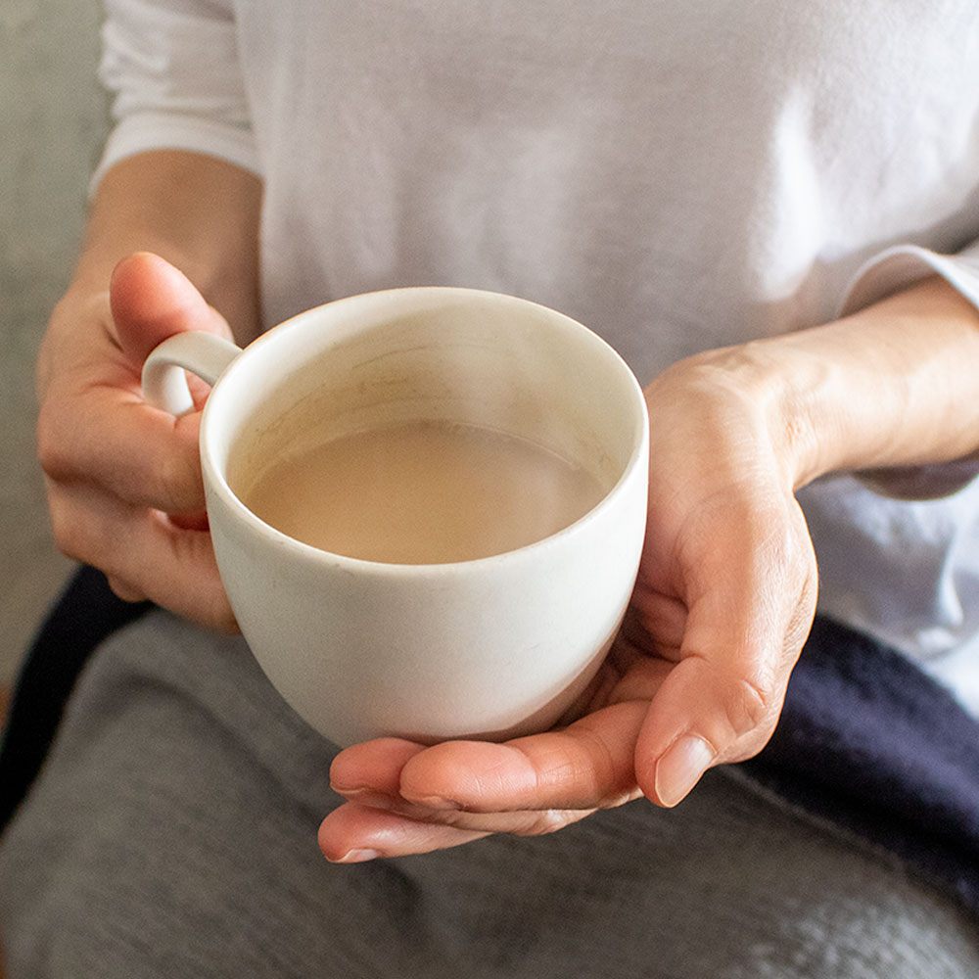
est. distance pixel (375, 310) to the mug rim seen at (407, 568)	9 centimeters.
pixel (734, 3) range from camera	42 centimeters.
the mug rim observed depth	29 centimeters.
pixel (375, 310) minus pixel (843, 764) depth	-5 centimeters.
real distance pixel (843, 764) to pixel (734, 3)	22 centimeters.
